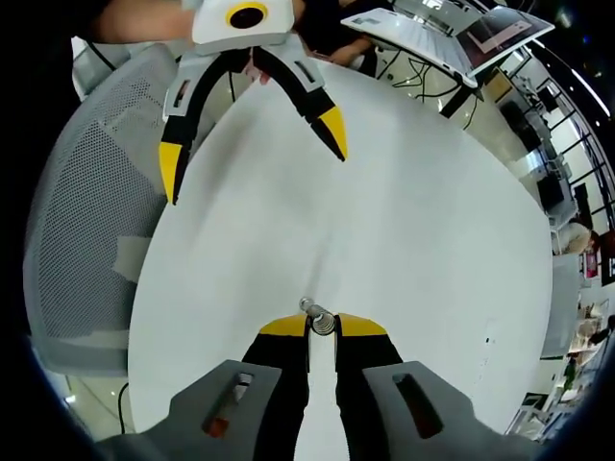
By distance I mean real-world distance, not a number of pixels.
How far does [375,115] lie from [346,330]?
1.156ft

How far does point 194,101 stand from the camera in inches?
4.73

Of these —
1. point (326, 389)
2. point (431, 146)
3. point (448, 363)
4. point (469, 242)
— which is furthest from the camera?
point (431, 146)

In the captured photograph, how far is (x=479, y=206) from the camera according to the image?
31.3 cm

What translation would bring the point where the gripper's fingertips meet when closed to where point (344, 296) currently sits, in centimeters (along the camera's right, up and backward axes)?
(2.8, -1.8, -9.7)

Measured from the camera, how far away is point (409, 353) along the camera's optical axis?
214 mm

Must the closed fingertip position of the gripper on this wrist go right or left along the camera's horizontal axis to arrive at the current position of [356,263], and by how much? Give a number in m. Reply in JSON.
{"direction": "right", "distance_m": 0.043}

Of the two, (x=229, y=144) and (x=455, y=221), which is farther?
(x=455, y=221)

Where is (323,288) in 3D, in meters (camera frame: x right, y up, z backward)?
(0.008, -0.069, -0.221)

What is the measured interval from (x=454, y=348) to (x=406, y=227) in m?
0.218

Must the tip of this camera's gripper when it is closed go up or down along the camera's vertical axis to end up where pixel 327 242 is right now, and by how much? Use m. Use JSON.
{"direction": "up", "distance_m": 0.043}

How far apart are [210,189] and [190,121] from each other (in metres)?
0.115

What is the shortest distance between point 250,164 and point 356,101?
23.2cm

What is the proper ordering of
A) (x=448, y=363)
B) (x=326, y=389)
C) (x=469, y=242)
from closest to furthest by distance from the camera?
(x=326, y=389) → (x=448, y=363) → (x=469, y=242)

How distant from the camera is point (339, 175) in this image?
26.6cm

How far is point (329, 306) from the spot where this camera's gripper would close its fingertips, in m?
0.096

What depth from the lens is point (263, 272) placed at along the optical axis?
0.704 feet

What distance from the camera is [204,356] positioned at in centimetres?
17.2

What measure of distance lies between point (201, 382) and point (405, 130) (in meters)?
0.416

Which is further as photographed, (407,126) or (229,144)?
(407,126)

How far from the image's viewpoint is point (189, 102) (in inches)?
4.53

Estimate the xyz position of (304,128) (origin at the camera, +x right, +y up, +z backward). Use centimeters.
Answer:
(-1.8, 14.7, -27.9)

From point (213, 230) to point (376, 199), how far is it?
21.0 centimetres

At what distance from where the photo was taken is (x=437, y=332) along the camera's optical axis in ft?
0.749

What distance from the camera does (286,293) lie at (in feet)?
0.698

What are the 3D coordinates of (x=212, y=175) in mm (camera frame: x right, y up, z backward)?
(-134, 67, -234)
